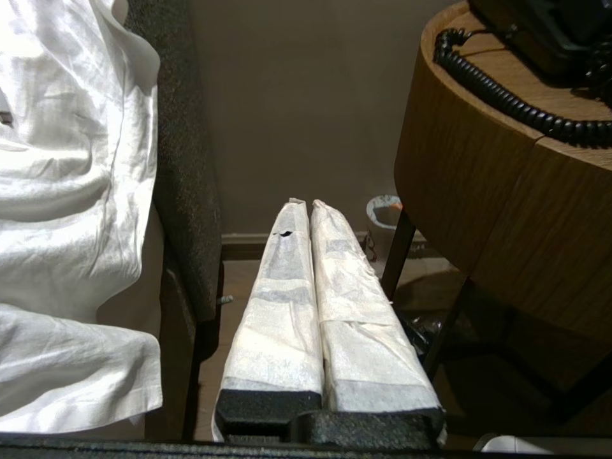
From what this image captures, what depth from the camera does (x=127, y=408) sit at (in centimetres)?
24.6

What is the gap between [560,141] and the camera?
0.995 feet

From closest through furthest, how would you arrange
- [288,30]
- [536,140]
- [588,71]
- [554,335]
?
[536,140], [588,71], [288,30], [554,335]

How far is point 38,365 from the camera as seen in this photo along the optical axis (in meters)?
0.208

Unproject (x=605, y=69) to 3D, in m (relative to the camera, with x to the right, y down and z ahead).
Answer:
(0.231, -0.124, 0.342)

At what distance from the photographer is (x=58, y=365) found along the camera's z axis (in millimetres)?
216

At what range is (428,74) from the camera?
38.8cm

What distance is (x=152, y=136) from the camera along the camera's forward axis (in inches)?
14.00

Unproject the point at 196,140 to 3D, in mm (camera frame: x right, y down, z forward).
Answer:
(-166, -133, 605)

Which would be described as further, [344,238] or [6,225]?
[6,225]

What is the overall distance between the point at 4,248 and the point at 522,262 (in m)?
0.376

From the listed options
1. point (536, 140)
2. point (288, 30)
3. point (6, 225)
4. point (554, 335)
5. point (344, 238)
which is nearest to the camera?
point (344, 238)

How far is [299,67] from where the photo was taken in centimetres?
66.9

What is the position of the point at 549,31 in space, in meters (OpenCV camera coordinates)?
(0.204, -0.167, 0.368)

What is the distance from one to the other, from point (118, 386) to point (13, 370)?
0.060m

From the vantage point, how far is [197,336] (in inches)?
32.18

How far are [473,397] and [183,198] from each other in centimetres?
64.5

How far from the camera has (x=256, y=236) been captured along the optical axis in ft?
3.146

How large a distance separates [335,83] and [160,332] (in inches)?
18.89

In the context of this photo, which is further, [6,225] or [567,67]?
[567,67]

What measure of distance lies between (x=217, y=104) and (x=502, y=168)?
510mm

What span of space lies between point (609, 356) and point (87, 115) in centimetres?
74.0

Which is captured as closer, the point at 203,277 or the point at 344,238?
the point at 344,238
